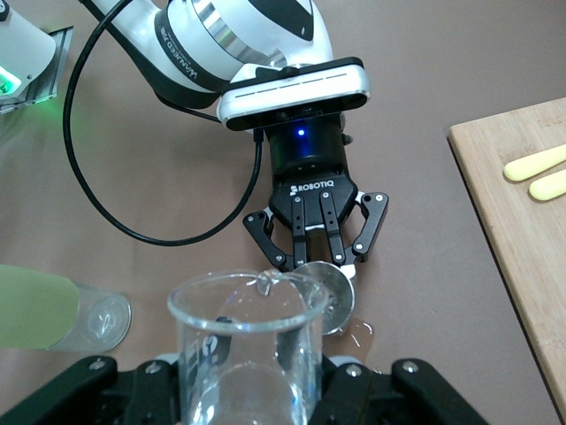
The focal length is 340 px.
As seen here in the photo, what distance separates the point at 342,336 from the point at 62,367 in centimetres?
33.9

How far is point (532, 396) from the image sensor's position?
291 mm

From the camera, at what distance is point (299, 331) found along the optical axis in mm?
103

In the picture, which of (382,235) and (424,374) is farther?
(382,235)

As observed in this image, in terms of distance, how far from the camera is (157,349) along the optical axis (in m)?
0.389

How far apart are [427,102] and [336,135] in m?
0.209

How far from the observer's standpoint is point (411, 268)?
1.169 ft

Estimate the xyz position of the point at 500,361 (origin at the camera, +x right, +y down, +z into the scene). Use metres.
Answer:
(0.194, 0.133, 0.306)

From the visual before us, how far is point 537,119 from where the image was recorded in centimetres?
36.7

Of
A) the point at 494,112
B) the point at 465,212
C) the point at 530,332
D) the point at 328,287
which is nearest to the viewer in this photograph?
the point at 328,287

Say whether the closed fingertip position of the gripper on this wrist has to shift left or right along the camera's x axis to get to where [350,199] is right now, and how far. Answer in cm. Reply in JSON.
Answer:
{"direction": "right", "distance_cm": 6.4}

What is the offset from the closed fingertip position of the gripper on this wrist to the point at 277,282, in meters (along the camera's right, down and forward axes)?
(0.006, -0.021, 0.029)

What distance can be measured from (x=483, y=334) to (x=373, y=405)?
28.0 cm

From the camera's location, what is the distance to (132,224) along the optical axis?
0.468m

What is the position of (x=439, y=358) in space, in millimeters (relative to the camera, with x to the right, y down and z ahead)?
(145, 135, 319)

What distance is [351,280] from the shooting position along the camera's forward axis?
0.252m

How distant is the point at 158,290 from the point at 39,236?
9.12 inches

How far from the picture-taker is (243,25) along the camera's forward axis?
25.6 cm

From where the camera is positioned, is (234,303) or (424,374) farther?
(234,303)

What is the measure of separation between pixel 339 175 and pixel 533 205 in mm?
207

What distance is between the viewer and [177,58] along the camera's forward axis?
0.929 feet

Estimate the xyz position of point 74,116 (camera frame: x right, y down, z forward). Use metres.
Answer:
(-0.366, -0.169, 0.589)

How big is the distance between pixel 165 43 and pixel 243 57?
0.066m

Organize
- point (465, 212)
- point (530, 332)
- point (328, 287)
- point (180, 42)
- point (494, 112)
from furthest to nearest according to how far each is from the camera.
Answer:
point (494, 112) → point (465, 212) → point (530, 332) → point (180, 42) → point (328, 287)

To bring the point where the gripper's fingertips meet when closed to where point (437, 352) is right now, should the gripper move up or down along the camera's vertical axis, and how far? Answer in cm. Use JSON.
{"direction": "down", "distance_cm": 7.1}

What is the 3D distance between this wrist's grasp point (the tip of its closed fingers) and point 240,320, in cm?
1.4
